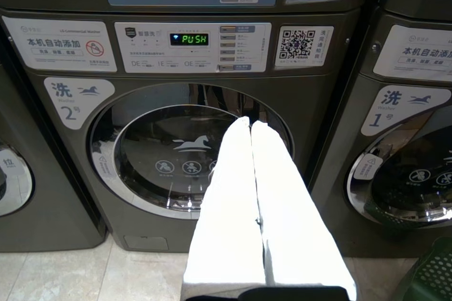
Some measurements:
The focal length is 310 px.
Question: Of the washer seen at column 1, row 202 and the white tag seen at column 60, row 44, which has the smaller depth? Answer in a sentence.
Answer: Checking the washer seen at column 1, row 202 against the white tag seen at column 60, row 44, the one with less depth is the white tag.

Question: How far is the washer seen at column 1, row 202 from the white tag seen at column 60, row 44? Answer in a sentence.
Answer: A string stretched from the washer seen at column 1, row 202 to the white tag seen at column 60, row 44 would measure 64 cm.

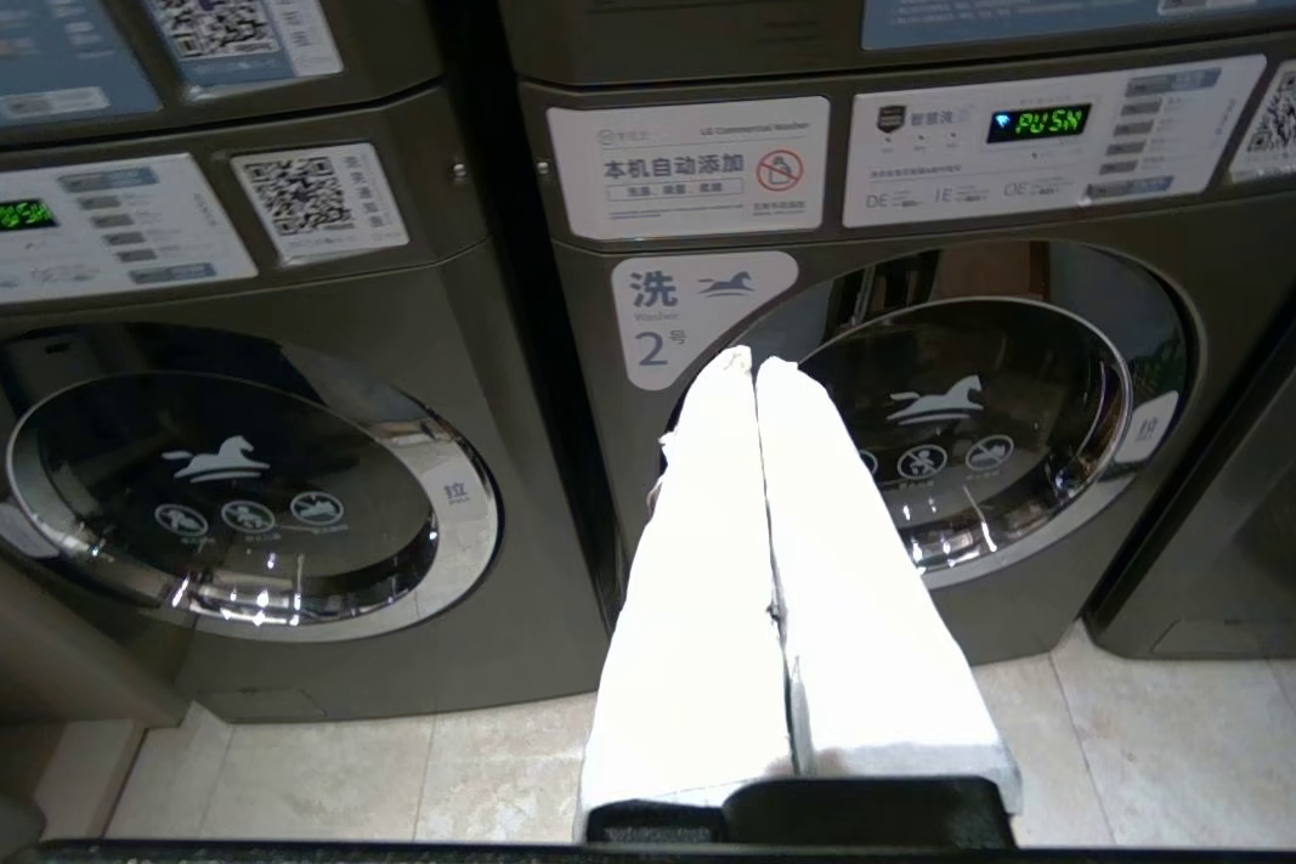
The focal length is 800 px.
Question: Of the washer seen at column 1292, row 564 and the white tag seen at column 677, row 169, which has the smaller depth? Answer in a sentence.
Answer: Checking the washer seen at column 1292, row 564 against the white tag seen at column 677, row 169, the one with less depth is the white tag.

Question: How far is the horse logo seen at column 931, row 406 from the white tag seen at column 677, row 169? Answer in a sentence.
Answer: A string stretched from the horse logo seen at column 931, row 406 to the white tag seen at column 677, row 169 would measure 38 cm.

